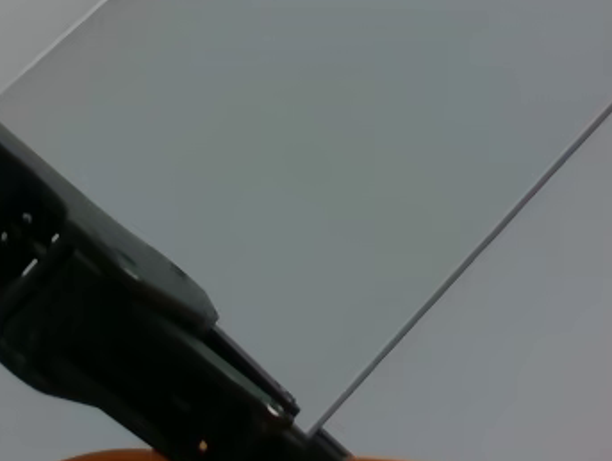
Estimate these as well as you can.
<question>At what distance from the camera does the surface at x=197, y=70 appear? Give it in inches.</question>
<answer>30.7</answer>
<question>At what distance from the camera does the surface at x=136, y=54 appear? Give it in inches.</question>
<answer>31.9</answer>
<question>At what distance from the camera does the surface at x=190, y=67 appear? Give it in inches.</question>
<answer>30.9</answer>
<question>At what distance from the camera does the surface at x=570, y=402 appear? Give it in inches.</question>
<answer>21.9</answer>
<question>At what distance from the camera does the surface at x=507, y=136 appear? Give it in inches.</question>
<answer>26.0</answer>
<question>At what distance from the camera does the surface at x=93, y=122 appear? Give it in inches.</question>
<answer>30.8</answer>
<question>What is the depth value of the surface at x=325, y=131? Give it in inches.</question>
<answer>27.9</answer>
